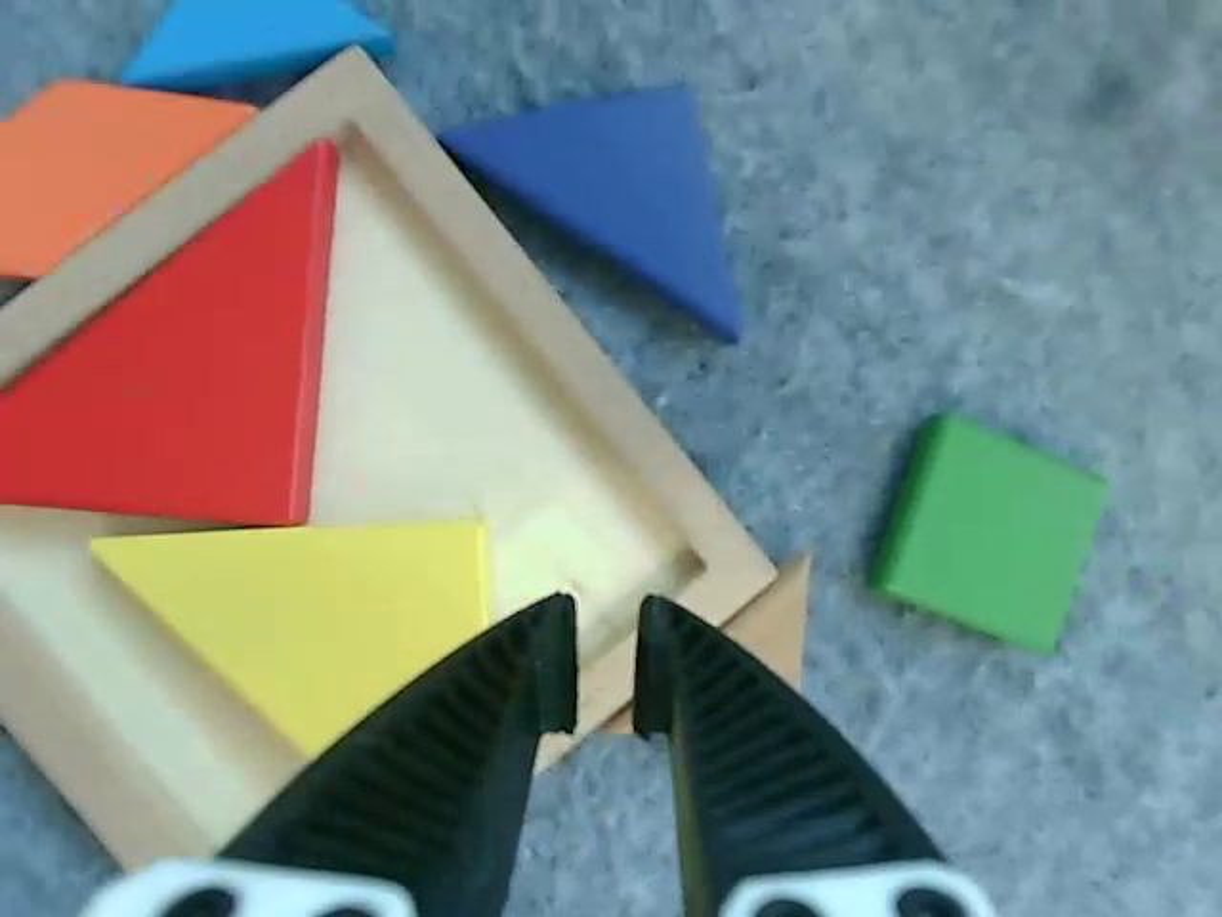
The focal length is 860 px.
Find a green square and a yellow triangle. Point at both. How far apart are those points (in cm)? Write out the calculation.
Green square: at (986, 543), depth ~ 15.9 cm
Yellow triangle: at (316, 619), depth ~ 14.9 cm
Gap across the image ~ 12.0 cm
Depth gap = 15.9 - 14.9 = 1.0 cm
Distance = sqrt(gap across the image**2 + depth gap**2) = sqrt(12.0**2 + 1.0**2) = 12.0 cm
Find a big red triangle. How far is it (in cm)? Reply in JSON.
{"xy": [176, 409], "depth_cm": 14.8}
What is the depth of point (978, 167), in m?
0.169
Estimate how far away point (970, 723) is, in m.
0.167
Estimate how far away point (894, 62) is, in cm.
16.8
